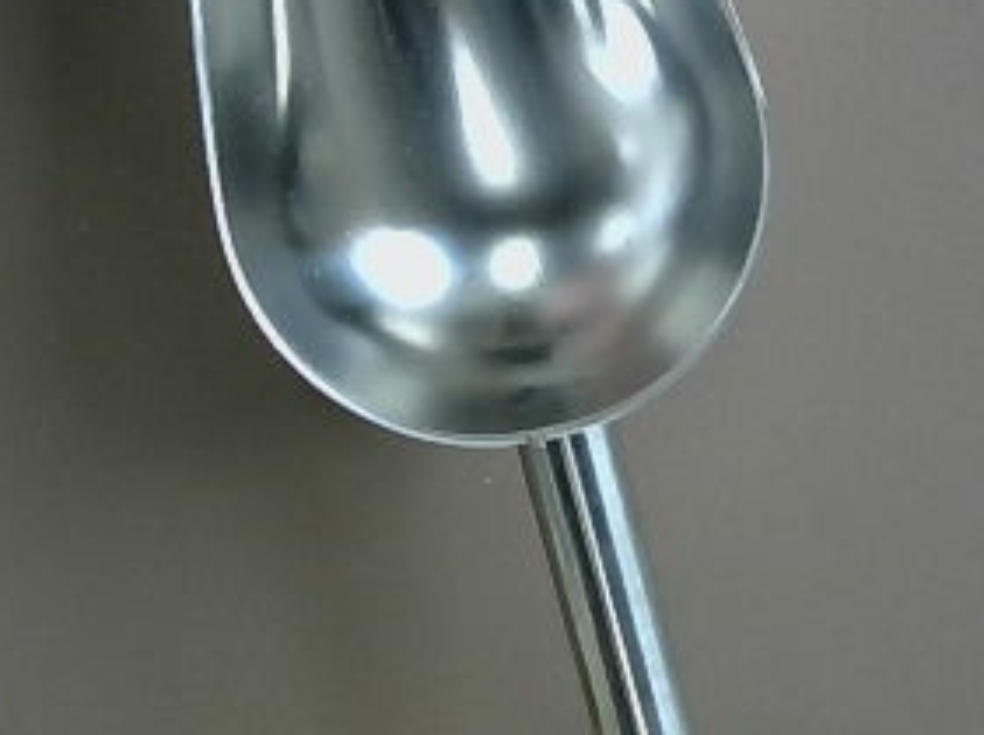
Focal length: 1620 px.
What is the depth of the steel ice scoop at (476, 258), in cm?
28.3
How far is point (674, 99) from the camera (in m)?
0.289
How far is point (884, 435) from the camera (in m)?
0.346
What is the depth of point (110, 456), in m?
0.336
